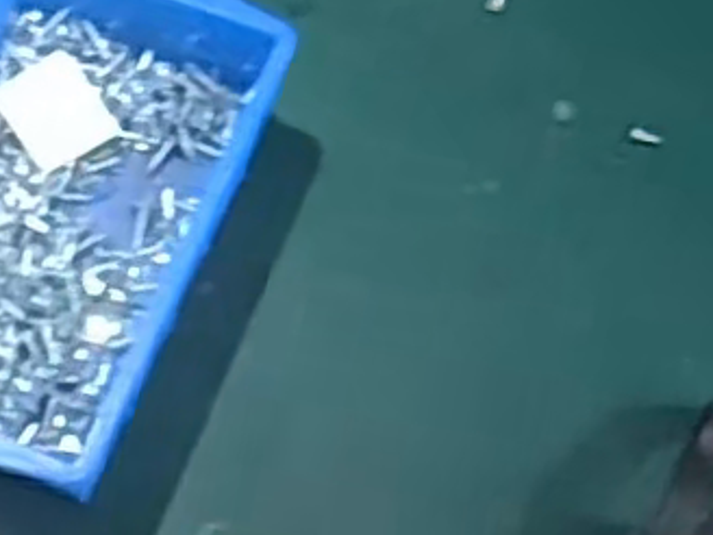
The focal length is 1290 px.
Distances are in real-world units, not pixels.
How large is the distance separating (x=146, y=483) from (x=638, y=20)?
293 millimetres

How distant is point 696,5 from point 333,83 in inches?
6.51

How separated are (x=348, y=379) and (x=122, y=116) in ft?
0.462

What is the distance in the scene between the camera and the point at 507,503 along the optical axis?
483mm

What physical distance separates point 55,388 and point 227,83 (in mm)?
144

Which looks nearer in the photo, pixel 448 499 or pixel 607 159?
pixel 448 499

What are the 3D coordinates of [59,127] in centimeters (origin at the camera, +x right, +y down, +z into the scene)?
(-12.0, -5.6, 51.0)

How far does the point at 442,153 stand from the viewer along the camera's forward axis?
1.793 feet

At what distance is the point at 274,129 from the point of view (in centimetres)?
54.1

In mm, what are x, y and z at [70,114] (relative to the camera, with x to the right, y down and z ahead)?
(-116, -62, 512)

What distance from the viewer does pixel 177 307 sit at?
0.498 metres

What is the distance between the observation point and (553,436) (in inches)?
19.46

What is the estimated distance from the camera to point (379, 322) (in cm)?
51.1

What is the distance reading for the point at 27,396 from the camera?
0.464 m

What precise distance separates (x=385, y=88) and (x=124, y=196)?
125 millimetres

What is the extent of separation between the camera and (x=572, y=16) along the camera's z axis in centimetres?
57.4

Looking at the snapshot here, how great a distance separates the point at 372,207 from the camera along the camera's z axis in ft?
1.743

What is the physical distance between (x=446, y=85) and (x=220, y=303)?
0.141m

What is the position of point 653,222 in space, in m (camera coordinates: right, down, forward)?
(0.123, -0.019, 0.558)

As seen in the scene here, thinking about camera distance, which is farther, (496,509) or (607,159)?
(607,159)

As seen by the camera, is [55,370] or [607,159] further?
[607,159]
